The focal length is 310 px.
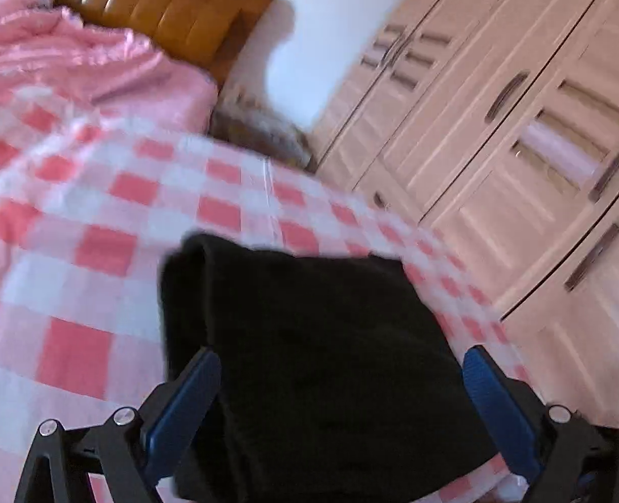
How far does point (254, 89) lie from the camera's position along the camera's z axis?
61.81 inches

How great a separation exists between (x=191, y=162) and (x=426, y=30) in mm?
1259

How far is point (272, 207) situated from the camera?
0.443 meters

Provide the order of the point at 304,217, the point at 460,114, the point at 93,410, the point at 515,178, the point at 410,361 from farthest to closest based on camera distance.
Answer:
the point at 460,114 → the point at 515,178 → the point at 304,217 → the point at 410,361 → the point at 93,410

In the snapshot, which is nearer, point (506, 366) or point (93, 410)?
point (93, 410)

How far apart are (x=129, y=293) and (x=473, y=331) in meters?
0.523

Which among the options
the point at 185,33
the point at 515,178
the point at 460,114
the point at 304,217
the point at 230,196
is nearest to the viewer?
the point at 230,196

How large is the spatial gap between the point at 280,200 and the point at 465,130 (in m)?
0.666

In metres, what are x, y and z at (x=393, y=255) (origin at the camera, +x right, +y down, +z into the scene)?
(0.147, 0.006, 0.535)

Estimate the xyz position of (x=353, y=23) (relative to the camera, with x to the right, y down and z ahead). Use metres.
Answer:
(0.207, -1.275, 1.387)

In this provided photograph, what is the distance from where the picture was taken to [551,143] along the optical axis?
0.556 m

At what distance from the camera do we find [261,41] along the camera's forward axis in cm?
139.3

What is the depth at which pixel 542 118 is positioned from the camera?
580mm

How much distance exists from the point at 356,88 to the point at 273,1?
0.683m

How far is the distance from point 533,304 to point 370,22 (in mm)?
1656

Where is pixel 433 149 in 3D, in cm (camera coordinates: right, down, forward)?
(38.7, -32.8, 90.0)

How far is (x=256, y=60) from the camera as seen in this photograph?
1459 mm

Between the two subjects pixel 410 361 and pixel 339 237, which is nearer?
pixel 410 361

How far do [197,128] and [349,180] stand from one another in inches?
25.73

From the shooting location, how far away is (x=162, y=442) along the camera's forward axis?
64 millimetres

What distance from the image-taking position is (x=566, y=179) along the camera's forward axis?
51.5cm

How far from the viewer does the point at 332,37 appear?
143.5 centimetres

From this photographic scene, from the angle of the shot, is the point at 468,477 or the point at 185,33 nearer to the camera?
the point at 468,477
